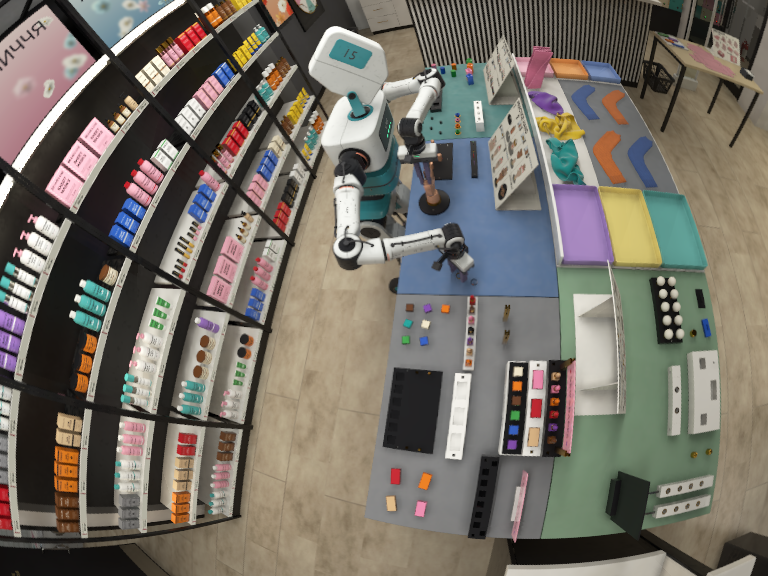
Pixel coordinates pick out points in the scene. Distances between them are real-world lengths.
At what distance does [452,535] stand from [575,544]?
85.6cm

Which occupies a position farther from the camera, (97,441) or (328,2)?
(328,2)

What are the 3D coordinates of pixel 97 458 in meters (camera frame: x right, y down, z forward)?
(-1.698, 1.010, 1.103)

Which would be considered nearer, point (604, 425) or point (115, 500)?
point (604, 425)

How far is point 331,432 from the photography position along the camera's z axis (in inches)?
73.76

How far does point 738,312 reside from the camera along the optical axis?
1.234 m

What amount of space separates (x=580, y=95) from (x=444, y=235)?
141.8 cm

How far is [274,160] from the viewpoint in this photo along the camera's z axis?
2297 millimetres

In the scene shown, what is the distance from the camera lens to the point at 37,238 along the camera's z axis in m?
0.713

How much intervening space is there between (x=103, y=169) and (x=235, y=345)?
62.30 inches

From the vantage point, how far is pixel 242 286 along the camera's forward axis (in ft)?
7.932

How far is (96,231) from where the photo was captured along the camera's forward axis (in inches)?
38.70

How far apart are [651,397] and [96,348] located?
7.411 feet

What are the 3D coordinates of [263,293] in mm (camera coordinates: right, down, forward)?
(-916, 42, 2270)

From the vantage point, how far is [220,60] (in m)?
1.895

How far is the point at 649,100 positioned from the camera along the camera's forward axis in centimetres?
212.8

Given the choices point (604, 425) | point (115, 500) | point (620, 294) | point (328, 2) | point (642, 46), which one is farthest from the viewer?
point (328, 2)

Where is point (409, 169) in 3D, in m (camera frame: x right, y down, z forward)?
(0.218, -1.014, 2.553)

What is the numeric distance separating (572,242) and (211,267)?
2.264 m

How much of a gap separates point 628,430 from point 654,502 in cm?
30.8

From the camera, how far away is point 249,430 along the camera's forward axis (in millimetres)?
2020

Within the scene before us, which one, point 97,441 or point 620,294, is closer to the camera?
point 620,294

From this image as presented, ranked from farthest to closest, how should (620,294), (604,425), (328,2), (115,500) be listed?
(328,2) > (115,500) > (620,294) > (604,425)
